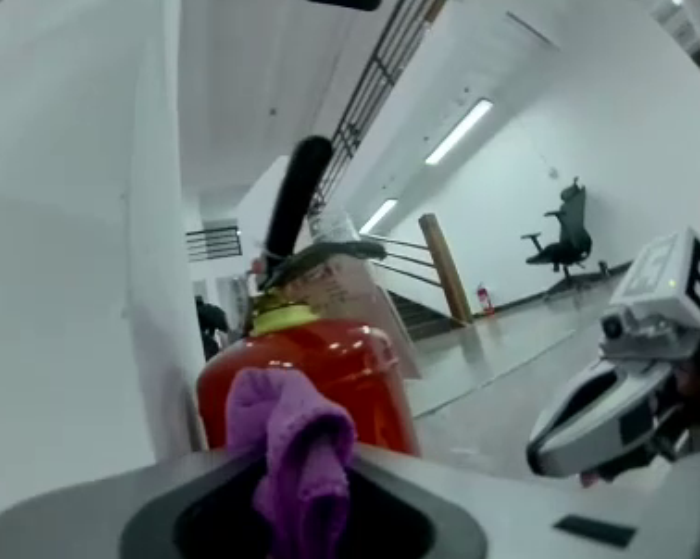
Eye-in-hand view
Kindly provide the distance between the cloth at (304, 506) and the extinguisher at (339, 369). Answer: 6 centimeters.
Which one's nearer, pixel (267, 104) or the cloth at (304, 506)? Answer: The cloth at (304, 506).
How distant is pixel (387, 60) from pixel (545, 187)? Answer: 246 centimeters.
Can you see whether pixel (106, 126) or pixel (415, 124) is farther from the camera? Answer: Pixel (415, 124).
